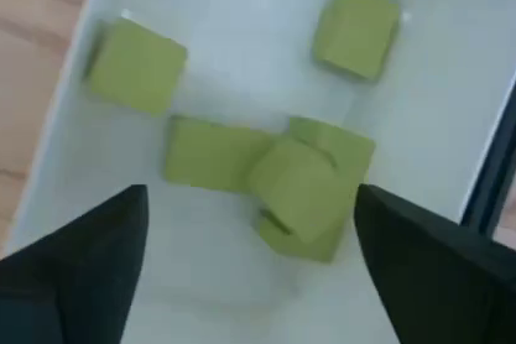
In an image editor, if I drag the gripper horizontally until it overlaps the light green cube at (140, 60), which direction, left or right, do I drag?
left
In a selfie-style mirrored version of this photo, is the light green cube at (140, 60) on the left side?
no
